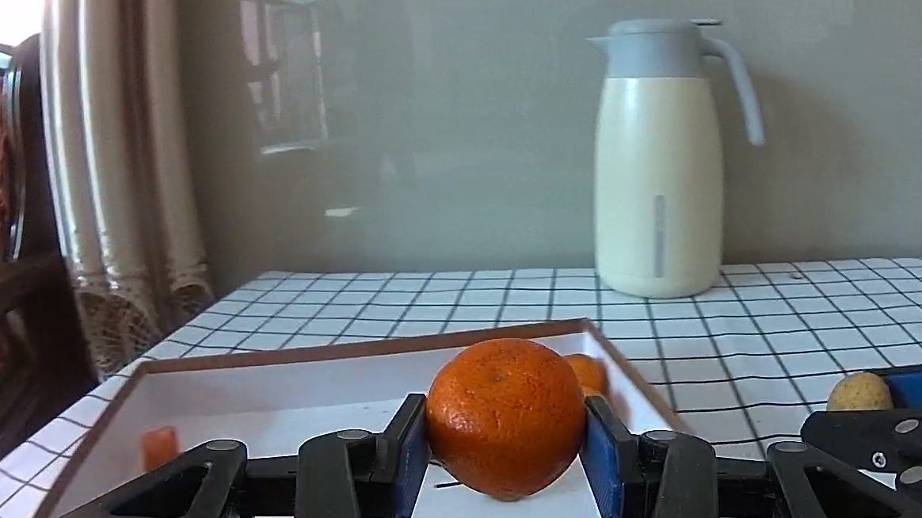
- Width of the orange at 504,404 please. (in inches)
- Side to side, the width of the orange at 504,404 is about 1.5 inches.
